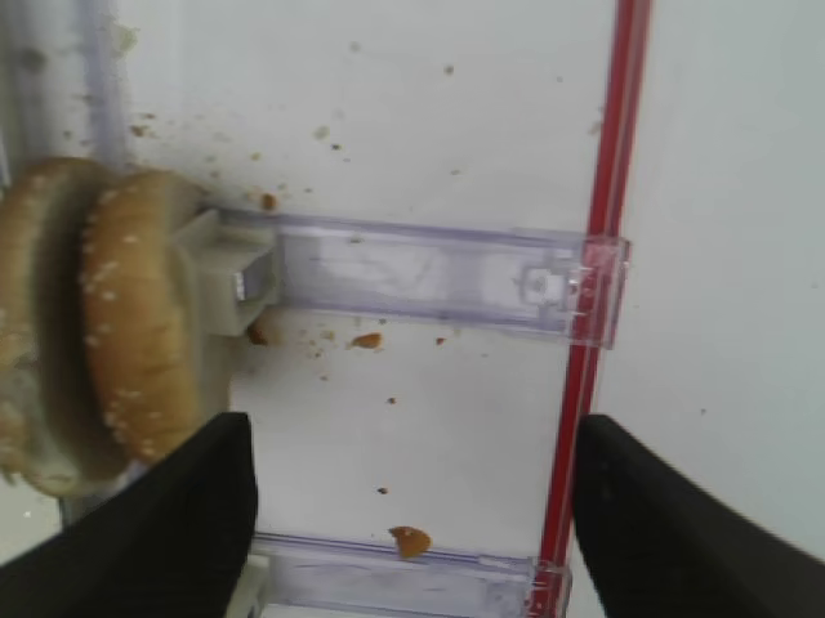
> How far in front of the tool tip does the pale bottom bun at pixel (x=56, y=440) sit along the gripper's pointing direction, ignoring sideways offset?
A. 27 mm
B. 13 mm
A
> Horizontally speaking, is the pale bottom bun at pixel (x=56, y=440) right of the tool tip?
A. No
B. Yes
A
